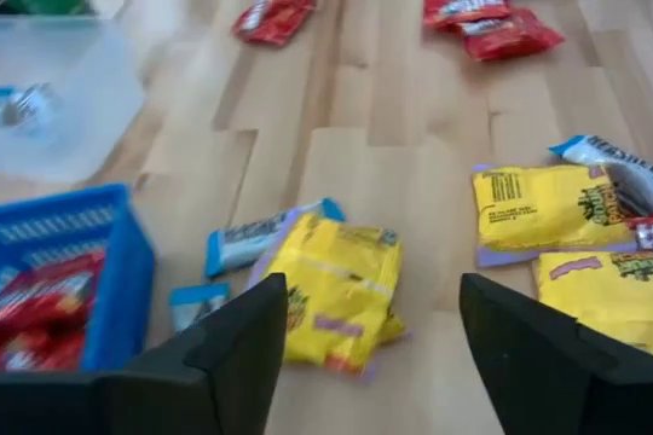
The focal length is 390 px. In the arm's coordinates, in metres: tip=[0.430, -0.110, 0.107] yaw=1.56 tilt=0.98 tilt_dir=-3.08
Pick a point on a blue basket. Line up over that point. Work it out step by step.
Blue basket: at (12, 237)
Where the gripper would land: (384, 385)
Offset right in the image ≈ -0.220 m
Offset up in the image ≈ 0.081 m
Image right, in the arm's axes = (cos(yaw), sin(yaw)) = (cos(1.56), sin(1.56)) = (0.011, 1.000)
Image up, in the arm's axes = (-sin(yaw), cos(yaw)) = (-1.000, 0.011)
Move = offset right × image right + offset up × image up = -0.220 × (0.011, 1.000) + 0.081 × (-1.000, 0.011) = (-0.083, -0.219) m
Target = tip + move = (0.430, -0.110) + (-0.083, -0.219) = (0.347, -0.329) m
Length of the move = √((-0.083)² + (-0.219)²) = 0.234 m
Lined up to begin with (within 0.02 m)? 0.234 ≥ 0.02, so no
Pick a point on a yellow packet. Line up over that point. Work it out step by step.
Yellow packet: at (549, 207)
Where the gripper would land: (384, 385)
Offset right in the image ≈ 0.096 m
Offset up in the image ≈ 0.083 m
Image right, in the arm's axes = (cos(yaw), sin(yaw)) = (cos(1.56), sin(1.56)) = (0.011, 1.000)
Image up, in the arm's axes = (-sin(yaw), cos(yaw)) = (-1.000, 0.011)
Move = offset right × image right + offset up × image up = 0.096 × (0.011, 1.000) + 0.083 × (-1.000, 0.011) = (-0.082, 0.097) m
Target = tip + move = (0.430, -0.110) + (-0.082, 0.097) = (0.348, -0.013) m
Length of the move = √((-0.082)² + 0.097²) = 0.127 m
Lined up to begin with (within 0.02 m)? 0.127 ≥ 0.02, so no
